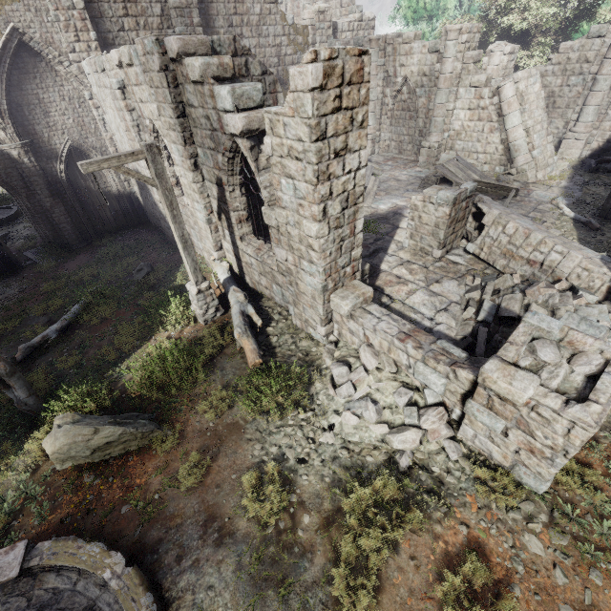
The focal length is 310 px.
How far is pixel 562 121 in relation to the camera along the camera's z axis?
16.7 meters

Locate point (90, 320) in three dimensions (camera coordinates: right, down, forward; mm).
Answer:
(-7069, 486, 10031)

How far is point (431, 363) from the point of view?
5527 millimetres

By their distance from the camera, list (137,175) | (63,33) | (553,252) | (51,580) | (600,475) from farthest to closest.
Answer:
(63,33), (553,252), (137,175), (600,475), (51,580)

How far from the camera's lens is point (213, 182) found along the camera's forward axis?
29.3ft

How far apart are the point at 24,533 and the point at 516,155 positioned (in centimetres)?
2056

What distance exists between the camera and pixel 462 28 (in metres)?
14.0

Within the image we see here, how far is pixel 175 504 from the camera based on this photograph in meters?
5.17

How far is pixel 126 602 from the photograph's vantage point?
3865mm

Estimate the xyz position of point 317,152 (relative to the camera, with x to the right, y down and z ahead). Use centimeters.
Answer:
(19, -249, 496)

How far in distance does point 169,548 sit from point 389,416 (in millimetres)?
4134

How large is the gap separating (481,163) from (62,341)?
20065mm

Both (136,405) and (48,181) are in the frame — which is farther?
(48,181)

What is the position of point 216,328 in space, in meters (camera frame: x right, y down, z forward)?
(-2.46, 0.64, 8.41)

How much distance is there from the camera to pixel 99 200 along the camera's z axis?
638 inches

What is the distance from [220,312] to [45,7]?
47.9 feet

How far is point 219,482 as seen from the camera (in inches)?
211

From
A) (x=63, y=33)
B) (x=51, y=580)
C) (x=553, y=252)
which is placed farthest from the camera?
(x=63, y=33)

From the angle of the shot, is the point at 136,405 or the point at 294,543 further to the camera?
the point at 136,405

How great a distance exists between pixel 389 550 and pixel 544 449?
2.57 meters

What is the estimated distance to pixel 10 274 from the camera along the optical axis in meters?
14.1

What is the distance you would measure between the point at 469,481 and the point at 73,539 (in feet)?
19.9

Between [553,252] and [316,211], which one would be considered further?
[553,252]
